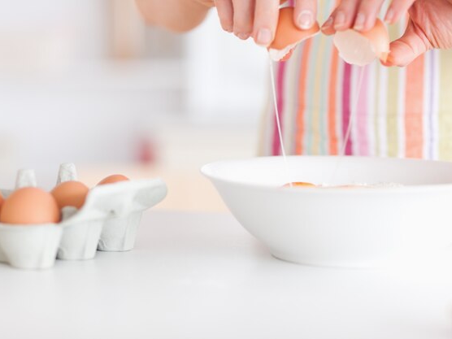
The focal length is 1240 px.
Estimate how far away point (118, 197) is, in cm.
98.4
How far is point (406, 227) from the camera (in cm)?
95.1
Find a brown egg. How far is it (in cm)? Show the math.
Position in the image: (29, 207)
Opposite edges: (1, 208), (58, 207)
Size in the image = sqrt((58 - 1)^2 + (208 - 207)^2) = 57 px
Physical size: about 4.4 cm
Depth = focal length * physical size / size in the image = 1240 * 4.4 / 57 = 95.7 cm
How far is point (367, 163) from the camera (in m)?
1.128
